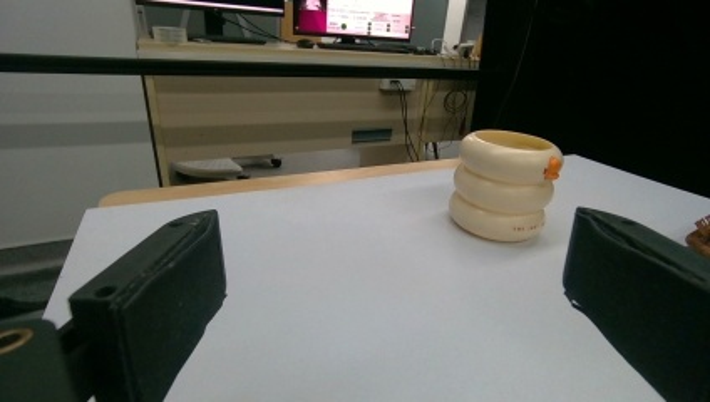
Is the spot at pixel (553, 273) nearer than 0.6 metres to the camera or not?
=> yes
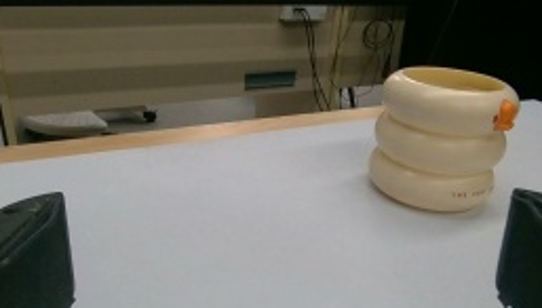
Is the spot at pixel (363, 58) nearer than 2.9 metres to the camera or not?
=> yes
